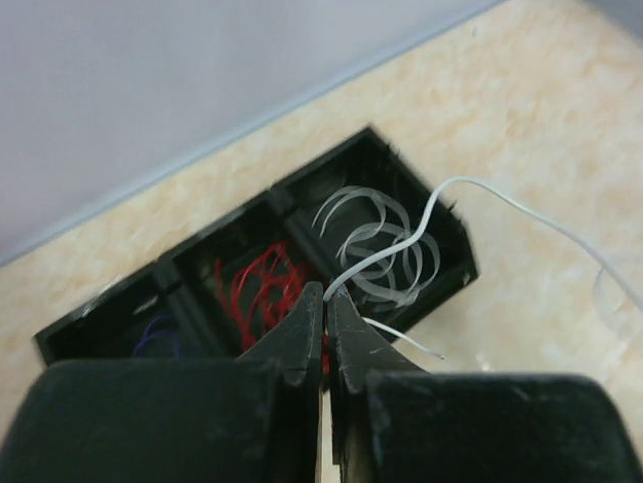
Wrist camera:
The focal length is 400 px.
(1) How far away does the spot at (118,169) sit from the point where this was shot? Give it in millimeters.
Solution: ~459 millimeters
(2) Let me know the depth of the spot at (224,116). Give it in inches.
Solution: ~19.1 inches
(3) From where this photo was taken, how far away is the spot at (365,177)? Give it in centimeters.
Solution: ~45.7 centimeters
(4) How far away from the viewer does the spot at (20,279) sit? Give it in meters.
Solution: ~0.446 meters
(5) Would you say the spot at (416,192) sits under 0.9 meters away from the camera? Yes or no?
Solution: yes
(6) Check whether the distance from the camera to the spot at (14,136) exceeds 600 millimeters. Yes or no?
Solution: no
